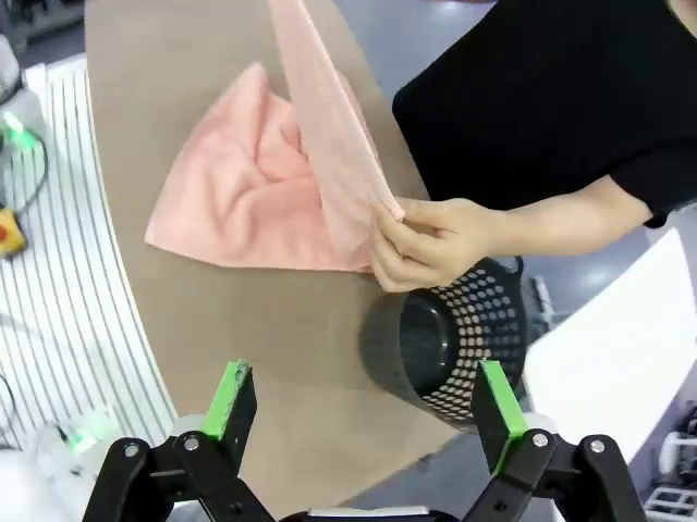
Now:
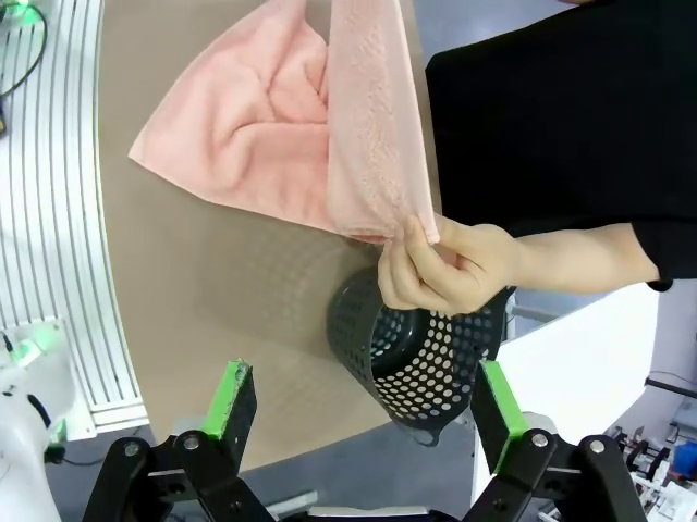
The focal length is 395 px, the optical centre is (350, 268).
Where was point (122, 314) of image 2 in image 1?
[167, 384]
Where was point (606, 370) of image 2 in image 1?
[652, 338]
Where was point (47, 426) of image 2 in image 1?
hidden
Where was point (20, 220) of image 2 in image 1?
[56, 322]
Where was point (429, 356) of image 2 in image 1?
[467, 363]
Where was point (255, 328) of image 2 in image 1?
[295, 374]
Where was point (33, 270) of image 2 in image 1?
[77, 365]
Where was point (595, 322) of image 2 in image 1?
[626, 295]
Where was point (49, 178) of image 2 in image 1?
[77, 280]
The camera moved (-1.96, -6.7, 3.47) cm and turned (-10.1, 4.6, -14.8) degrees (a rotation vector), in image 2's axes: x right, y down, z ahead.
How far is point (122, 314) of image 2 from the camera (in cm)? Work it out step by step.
Same point in image 1: (167, 384)
Lens distortion: too large to triangulate
Depth by eye ~ 51.6 cm
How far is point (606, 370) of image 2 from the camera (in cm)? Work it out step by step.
Same point in image 1: (652, 338)
Lens distortion: too large to triangulate
Depth by eye ~ 117.2 cm
